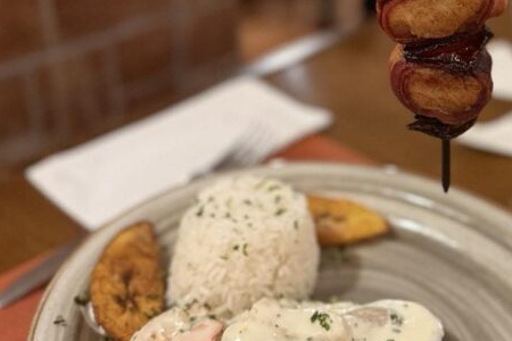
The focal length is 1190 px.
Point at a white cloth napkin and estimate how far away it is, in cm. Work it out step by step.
Location: (170, 147)
Edge pixels: (46, 193), (325, 109)
Apparent size = √((325 - 46)² + (193 - 109)²) = 291 px
Real size ≈ 15.8 cm
Depth = focal length × real size / apparent size = 1190 × 15.8 / 291 = 64.6 cm
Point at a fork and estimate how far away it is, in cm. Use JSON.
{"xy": [223, 161], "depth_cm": 62.8}
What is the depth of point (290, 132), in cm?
65.9
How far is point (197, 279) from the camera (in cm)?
50.6
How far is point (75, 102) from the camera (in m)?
0.916
